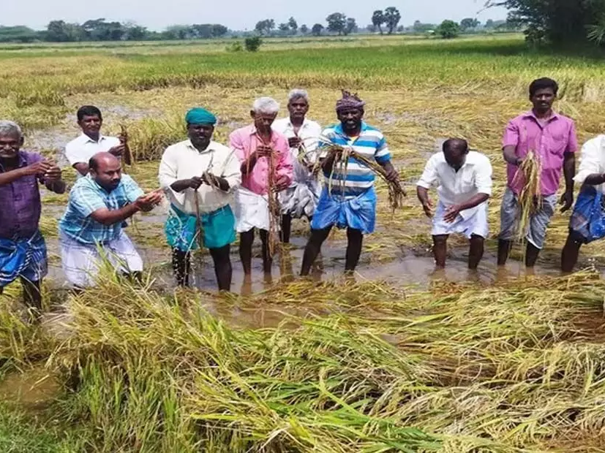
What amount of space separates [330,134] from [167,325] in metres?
2.08

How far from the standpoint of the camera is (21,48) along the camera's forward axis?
6747 centimetres

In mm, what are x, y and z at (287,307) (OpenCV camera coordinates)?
(-102, 531, 4403)

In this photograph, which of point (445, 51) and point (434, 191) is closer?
point (434, 191)

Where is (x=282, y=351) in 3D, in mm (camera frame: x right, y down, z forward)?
(-97, 589, 3144)

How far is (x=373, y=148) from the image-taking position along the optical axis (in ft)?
15.3

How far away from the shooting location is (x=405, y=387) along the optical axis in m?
2.89

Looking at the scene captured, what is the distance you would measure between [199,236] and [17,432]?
1.79m

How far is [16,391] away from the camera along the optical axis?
3.50 m

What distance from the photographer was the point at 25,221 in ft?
12.7

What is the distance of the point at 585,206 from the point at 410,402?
2.64 m

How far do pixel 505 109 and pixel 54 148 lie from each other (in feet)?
27.1

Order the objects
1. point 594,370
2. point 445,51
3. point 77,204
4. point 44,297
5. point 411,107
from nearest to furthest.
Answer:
point 594,370, point 77,204, point 44,297, point 411,107, point 445,51

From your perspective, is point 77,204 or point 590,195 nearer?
point 77,204

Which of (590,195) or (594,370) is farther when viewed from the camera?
(590,195)

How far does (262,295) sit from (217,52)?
42.0m

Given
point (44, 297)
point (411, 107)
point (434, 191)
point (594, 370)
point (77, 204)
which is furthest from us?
point (411, 107)

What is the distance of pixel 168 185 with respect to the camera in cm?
425

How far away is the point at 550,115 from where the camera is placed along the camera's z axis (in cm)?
481

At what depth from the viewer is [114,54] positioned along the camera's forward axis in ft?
157

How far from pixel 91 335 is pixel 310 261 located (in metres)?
2.21

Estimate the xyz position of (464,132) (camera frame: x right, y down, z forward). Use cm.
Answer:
(261, -152, 1100)

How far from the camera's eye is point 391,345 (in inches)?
129
